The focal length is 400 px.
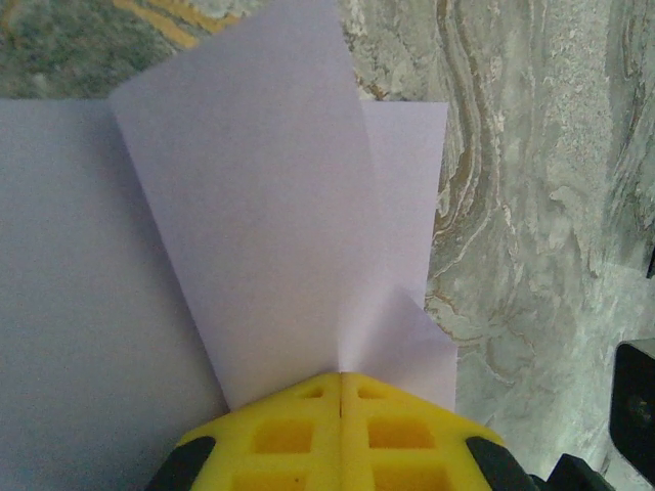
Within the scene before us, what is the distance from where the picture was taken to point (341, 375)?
0.286 feet

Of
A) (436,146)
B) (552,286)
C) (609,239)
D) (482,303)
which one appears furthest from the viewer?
(609,239)

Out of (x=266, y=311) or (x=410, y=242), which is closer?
(x=266, y=311)

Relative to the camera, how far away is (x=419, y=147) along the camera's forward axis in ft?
0.300

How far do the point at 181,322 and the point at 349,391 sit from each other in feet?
0.117

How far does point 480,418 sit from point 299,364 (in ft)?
0.398

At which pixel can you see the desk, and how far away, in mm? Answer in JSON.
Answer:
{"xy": [532, 205], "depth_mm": 145}

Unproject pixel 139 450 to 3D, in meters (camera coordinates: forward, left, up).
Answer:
(0.064, 0.031, -0.033)

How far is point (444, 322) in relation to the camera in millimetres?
123

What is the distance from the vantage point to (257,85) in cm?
5.9

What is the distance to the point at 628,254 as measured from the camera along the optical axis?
0.927ft

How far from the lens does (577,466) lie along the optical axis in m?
0.154

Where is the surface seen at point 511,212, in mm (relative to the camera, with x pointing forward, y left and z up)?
(134, -60, 11)

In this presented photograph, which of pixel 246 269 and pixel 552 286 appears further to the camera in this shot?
pixel 552 286

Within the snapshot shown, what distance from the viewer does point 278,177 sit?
6.5 cm

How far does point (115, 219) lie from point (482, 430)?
0.212 ft

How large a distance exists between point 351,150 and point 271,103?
0.73 inches

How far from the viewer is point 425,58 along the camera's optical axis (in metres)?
0.085
